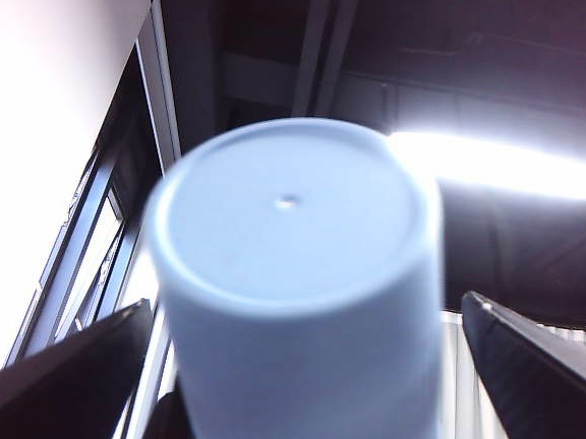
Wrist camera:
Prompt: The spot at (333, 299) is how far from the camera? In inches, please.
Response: Its depth is about 3.1 inches.

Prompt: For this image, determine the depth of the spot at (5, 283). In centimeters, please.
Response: The spot at (5, 283) sits about 131.2 centimeters away.

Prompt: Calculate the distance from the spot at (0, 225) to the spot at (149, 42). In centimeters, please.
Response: Close to 150.0 centimeters.

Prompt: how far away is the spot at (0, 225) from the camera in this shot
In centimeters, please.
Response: 123.3 centimeters.

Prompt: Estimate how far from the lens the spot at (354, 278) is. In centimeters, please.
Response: Close to 8.1 centimeters.

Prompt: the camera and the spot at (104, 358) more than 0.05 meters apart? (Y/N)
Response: Y.

